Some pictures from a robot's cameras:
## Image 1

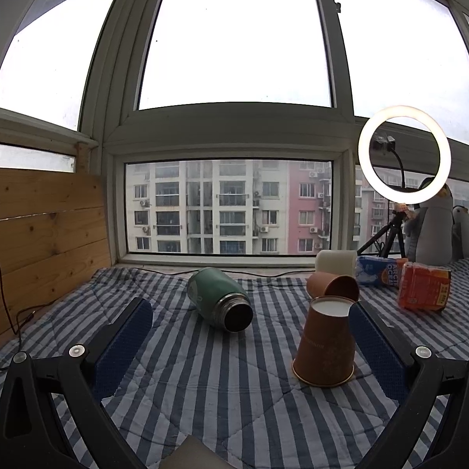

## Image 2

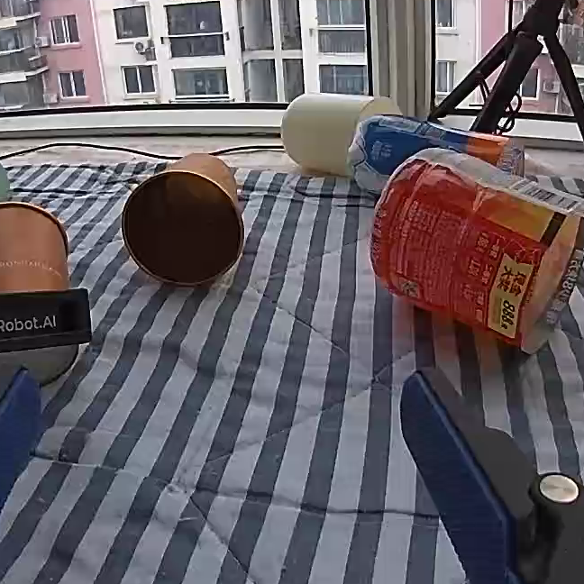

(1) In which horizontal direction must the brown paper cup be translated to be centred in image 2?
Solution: right
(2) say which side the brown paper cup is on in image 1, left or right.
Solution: right
